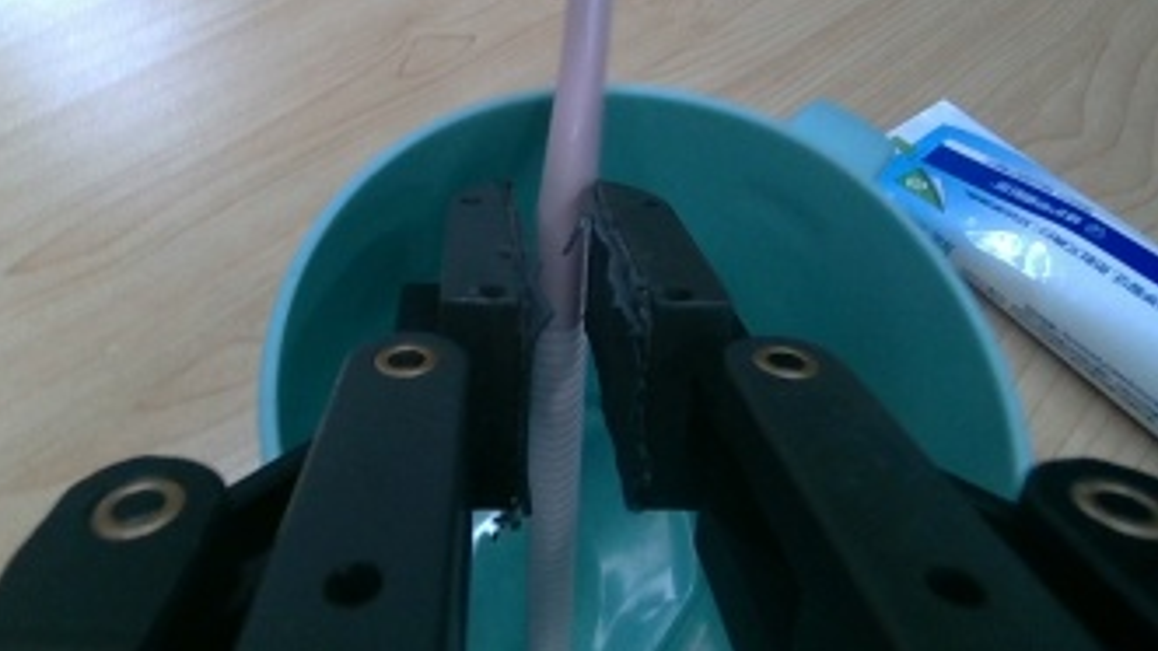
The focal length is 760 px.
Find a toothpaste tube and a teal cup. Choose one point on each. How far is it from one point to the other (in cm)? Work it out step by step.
Toothpaste tube: pixel (1128, 316), depth ≈ 18.8 cm
Teal cup: pixel (841, 281), depth ≈ 11.2 cm
Offset in the image plane ≈ 10.6 cm
Depth offset = 18.8 - 11.2 = 7.6 cm
Straight-line distance = sqrt(offset in the image plane^2 + depth offset^2) = sqrt(10.6^2 + 7.6^2) = 13.0 cm
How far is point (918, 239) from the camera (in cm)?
10.0
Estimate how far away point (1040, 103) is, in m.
0.264
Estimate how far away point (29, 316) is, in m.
0.190
